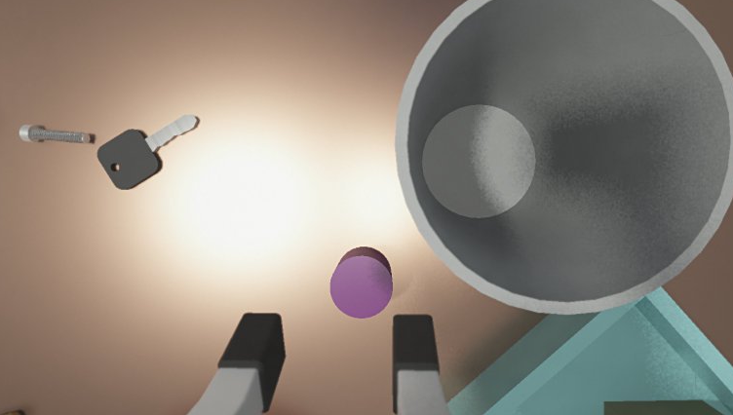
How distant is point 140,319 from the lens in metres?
0.208

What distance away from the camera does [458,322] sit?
0.663 ft

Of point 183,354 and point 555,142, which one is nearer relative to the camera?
point 555,142

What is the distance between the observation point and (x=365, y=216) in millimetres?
201

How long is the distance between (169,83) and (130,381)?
0.144m

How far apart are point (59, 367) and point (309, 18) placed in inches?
8.08

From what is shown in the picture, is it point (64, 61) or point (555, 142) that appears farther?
point (64, 61)

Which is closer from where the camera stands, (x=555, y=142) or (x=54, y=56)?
(x=555, y=142)

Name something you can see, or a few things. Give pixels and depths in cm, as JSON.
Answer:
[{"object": "cylinder", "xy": [362, 282], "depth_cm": 17.7}, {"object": "key", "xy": [139, 152], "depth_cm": 20.0}, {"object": "cup", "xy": [568, 139], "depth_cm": 16.4}, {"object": "bolt", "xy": [52, 135], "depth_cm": 19.8}]

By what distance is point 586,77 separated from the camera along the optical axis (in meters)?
0.136

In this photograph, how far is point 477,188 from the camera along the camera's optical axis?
0.194 meters

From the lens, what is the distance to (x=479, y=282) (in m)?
0.102

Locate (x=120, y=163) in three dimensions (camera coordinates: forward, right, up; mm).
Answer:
(201, -114, 21)

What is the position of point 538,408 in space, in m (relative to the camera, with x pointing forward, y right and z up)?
(0.200, 0.081, -0.095)

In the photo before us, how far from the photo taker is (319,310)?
20.4 centimetres

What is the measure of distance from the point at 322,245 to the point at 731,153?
0.153 metres

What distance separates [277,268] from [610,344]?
16.1 centimetres

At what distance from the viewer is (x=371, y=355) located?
205 millimetres
